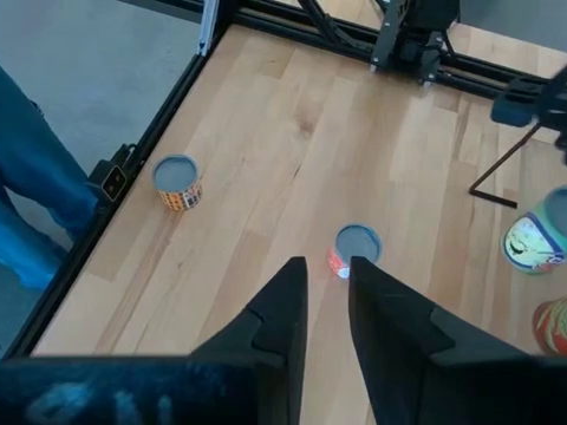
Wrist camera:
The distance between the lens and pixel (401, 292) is 7.9 cm.
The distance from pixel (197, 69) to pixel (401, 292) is 72.1 cm.
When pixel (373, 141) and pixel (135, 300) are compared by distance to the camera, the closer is pixel (135, 300).
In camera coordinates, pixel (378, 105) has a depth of 69.8 cm.
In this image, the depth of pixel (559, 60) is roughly 77.4 cm.
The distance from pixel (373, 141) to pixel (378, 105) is 8.2 cm.
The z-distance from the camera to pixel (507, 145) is 67.5 cm.
